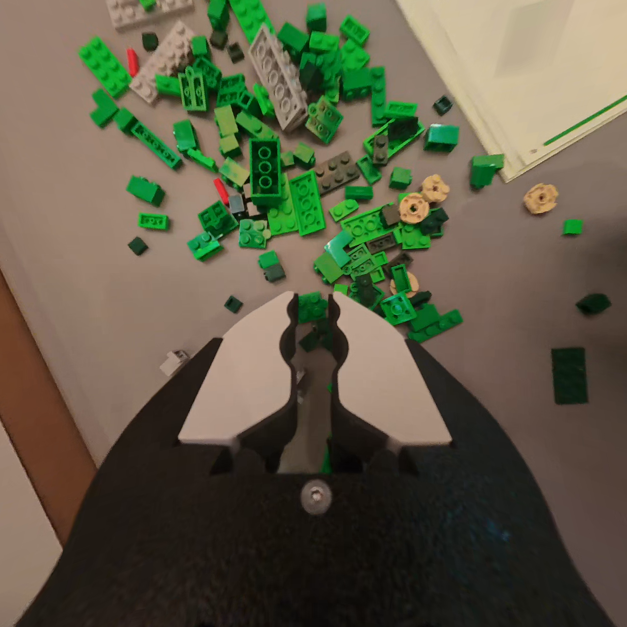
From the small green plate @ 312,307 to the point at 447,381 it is 3.5 inches.
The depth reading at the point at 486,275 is 6.1 inches.
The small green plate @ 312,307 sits 6.0 inches from the camera.
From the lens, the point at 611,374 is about 6.0 inches away.
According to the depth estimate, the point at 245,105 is 5.7 inches from the camera.
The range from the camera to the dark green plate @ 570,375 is 5.9 inches.
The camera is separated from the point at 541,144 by 5.9 inches.
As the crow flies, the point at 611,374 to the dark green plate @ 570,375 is 1.0 inches.
